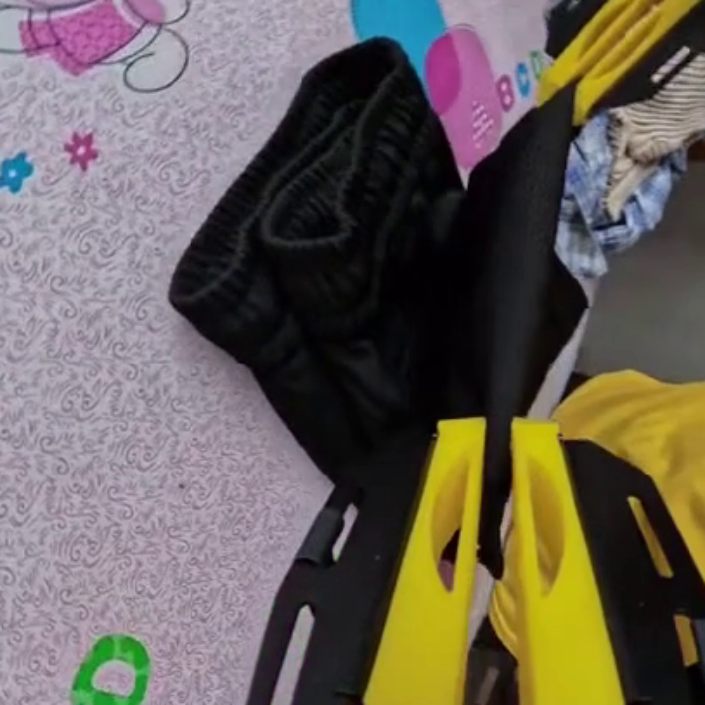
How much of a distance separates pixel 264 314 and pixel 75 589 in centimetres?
15.7

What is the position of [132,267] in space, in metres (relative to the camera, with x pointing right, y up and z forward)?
(-0.107, 0.043, 0.228)

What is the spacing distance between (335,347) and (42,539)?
168mm

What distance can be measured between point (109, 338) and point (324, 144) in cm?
15.2

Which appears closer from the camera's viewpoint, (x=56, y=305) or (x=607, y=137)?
(x=56, y=305)

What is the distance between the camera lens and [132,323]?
22.8 cm

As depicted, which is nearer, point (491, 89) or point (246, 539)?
point (246, 539)

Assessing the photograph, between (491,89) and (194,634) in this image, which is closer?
(194,634)

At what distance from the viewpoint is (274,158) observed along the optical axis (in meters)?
0.25

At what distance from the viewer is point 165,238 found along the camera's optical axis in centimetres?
24.1

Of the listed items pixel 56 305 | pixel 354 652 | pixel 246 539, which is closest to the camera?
pixel 354 652

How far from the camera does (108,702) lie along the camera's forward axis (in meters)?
0.19

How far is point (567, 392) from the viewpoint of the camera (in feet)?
2.52

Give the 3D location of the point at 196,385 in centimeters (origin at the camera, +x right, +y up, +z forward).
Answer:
(-8.3, -1.5, 25.6)

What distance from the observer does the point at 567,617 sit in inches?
2.48

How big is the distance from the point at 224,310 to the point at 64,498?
0.11m

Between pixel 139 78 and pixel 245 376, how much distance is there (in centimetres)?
16.9

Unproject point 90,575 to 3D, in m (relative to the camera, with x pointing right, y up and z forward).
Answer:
(-0.130, -0.097, 0.202)

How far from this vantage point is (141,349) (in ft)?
0.76

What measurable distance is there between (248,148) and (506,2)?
0.44m

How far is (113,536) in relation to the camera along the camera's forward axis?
0.22 meters

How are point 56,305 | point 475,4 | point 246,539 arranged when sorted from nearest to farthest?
point 56,305
point 246,539
point 475,4

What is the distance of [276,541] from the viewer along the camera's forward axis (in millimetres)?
296
